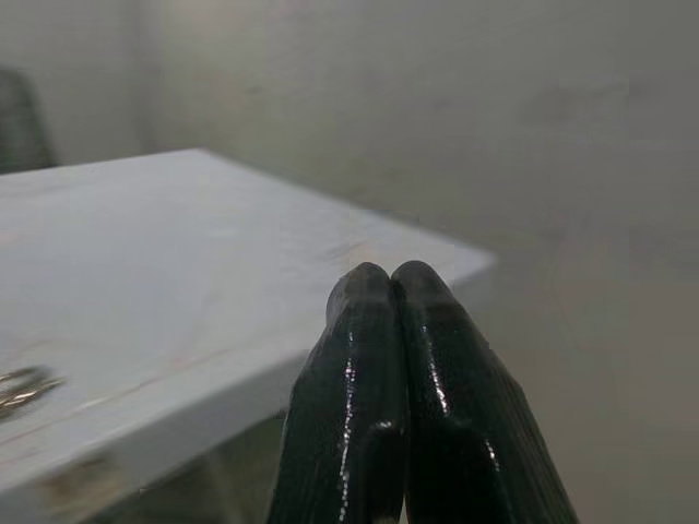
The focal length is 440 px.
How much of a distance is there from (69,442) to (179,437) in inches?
2.05

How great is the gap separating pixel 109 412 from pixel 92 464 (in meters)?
0.028

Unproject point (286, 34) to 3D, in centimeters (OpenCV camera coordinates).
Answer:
(-12.8, -47.1, 92.6)

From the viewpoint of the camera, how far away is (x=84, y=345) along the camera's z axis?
28.9cm

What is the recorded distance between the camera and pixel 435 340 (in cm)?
6.8

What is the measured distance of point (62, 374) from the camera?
0.263 metres

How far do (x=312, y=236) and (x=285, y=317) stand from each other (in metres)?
0.167

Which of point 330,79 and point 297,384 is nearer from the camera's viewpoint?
point 297,384

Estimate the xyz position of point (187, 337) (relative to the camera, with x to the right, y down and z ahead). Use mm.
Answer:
(-109, 54, 299)

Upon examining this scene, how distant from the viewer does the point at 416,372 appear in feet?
0.213

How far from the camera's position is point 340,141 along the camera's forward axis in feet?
2.907

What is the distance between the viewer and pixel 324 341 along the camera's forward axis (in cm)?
7.1

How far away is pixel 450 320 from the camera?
0.071m

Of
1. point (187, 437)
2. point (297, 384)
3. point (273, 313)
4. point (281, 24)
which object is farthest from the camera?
point (281, 24)

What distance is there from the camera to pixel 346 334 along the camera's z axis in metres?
0.068

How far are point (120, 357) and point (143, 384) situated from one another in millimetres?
35

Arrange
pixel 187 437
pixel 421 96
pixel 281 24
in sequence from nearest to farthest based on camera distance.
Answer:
pixel 187 437, pixel 421 96, pixel 281 24

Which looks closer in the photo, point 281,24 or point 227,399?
point 227,399

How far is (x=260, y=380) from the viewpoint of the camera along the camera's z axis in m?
0.270

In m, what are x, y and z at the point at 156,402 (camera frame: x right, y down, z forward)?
(-0.106, 0.080, 0.244)

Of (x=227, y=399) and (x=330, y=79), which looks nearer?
(x=227, y=399)

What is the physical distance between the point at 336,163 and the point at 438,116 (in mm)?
243
